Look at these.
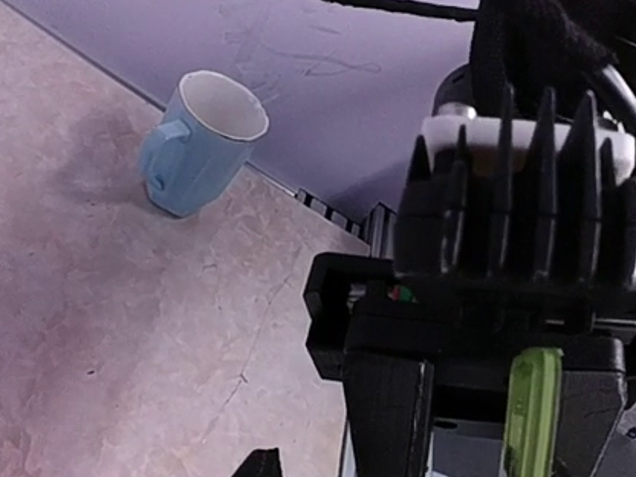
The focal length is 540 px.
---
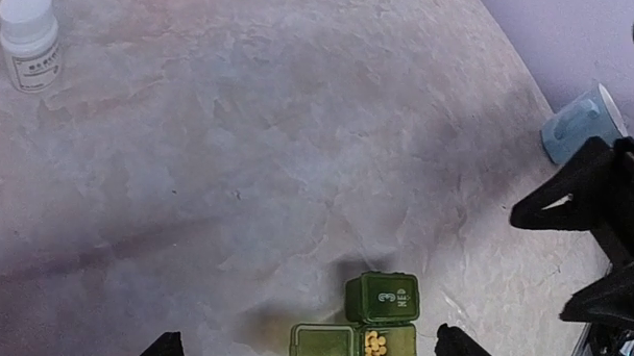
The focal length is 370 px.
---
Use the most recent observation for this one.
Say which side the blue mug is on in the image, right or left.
right
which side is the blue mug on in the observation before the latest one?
left
